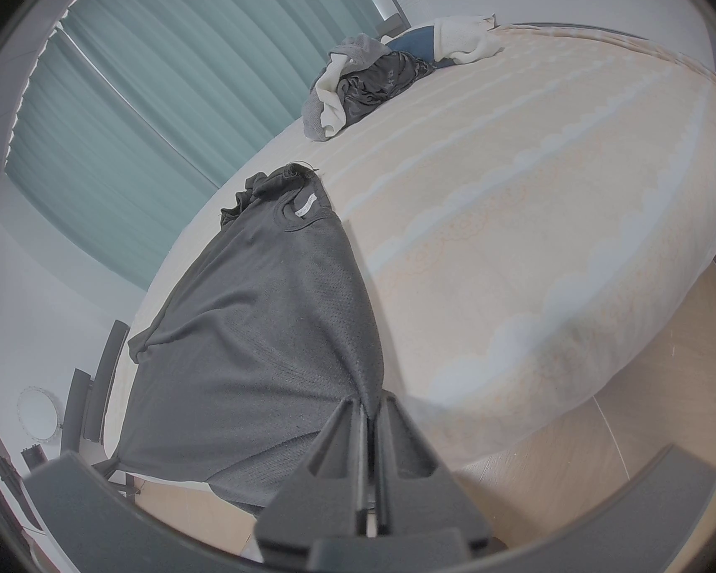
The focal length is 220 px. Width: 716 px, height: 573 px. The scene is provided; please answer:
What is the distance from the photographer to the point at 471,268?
9.2cm

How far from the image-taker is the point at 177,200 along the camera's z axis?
140.3cm

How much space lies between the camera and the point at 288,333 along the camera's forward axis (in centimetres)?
13.0

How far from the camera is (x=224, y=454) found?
0.112 meters

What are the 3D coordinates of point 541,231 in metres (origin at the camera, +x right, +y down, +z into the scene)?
(0.085, -0.025, 0.079)

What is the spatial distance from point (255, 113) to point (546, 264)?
1.776 m

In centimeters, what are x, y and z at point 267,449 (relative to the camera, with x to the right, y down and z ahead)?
(-5.2, 9.2, 10.0)

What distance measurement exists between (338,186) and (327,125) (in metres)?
0.207

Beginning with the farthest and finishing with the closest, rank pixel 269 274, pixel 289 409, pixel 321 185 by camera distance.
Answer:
pixel 321 185 → pixel 269 274 → pixel 289 409

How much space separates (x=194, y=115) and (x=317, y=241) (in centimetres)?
181.2

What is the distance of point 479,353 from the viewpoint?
0.076m

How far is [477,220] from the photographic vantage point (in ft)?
0.332

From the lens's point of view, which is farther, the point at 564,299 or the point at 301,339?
the point at 301,339

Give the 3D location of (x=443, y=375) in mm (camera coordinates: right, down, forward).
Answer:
(34, 36, 80)

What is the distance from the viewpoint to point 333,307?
11.2 cm

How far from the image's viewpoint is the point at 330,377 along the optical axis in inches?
3.96

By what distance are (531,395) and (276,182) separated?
1.011 ft

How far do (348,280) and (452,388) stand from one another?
73 mm

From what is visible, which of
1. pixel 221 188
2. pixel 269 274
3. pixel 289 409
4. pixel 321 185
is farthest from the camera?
pixel 221 188

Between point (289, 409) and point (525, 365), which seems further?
point (289, 409)

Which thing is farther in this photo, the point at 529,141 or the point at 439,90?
the point at 439,90

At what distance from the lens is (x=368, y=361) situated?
0.092m

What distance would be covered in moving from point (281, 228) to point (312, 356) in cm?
13.6
